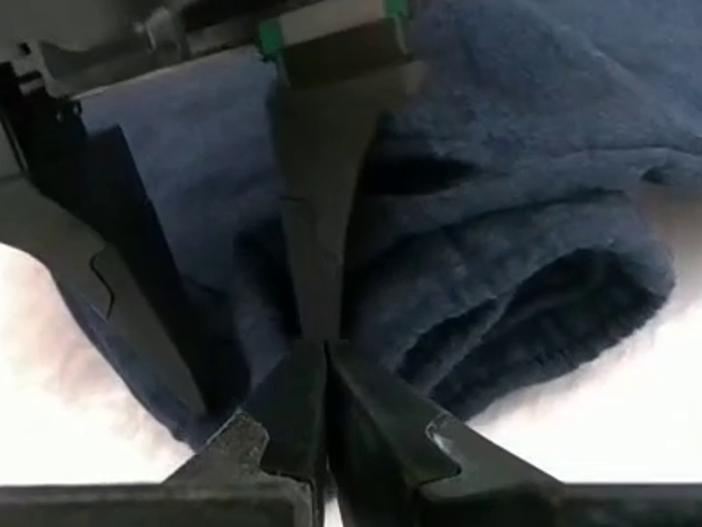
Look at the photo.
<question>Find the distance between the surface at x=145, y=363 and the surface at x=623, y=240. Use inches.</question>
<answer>4.3 in</answer>
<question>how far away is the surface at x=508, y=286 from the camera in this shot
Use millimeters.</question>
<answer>124 mm</answer>
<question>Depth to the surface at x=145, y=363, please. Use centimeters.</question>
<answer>12.8 cm</answer>
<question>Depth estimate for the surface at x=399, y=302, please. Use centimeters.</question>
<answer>12.1 cm</answer>
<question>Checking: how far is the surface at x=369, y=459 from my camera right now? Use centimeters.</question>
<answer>7.5 cm</answer>
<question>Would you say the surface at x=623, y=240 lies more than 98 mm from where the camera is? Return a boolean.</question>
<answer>true</answer>
